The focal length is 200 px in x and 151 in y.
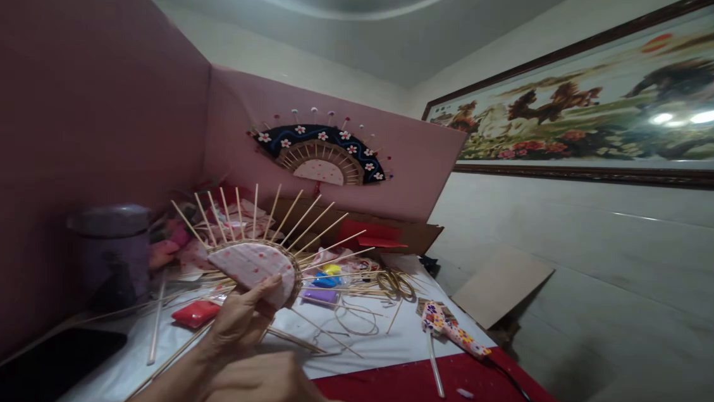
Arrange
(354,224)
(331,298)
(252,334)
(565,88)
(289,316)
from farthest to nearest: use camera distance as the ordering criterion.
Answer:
(565,88)
(354,224)
(331,298)
(289,316)
(252,334)

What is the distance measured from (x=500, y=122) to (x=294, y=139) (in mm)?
1682

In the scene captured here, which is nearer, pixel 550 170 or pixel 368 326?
pixel 368 326

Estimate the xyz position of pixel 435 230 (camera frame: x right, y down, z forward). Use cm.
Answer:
(29.4, 15.2, 76.8)

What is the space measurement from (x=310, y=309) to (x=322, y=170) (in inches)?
17.95

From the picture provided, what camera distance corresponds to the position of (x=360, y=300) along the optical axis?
1.415 ft

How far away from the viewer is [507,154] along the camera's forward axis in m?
1.511

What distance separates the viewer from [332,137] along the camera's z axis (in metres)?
0.567

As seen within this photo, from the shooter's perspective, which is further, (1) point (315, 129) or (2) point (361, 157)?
(2) point (361, 157)

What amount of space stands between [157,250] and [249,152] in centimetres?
37.7

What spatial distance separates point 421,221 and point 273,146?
1.911 feet

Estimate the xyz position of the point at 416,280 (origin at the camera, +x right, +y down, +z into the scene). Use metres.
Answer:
(0.174, 0.314, 0.585)

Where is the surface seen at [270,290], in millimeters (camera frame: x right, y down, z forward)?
(-121, 168, 262)

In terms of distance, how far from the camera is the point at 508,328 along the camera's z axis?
1.203 m

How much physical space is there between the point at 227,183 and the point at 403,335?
0.651m

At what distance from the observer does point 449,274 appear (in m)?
1.656

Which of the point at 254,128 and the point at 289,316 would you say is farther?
the point at 254,128

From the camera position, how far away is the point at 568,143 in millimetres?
1218

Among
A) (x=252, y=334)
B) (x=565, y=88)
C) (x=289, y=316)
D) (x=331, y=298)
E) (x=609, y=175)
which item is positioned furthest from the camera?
(x=565, y=88)

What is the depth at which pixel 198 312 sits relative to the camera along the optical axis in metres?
0.290

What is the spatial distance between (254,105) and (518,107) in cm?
173.8

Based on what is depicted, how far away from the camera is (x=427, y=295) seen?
51.5 centimetres

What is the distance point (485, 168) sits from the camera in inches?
62.51
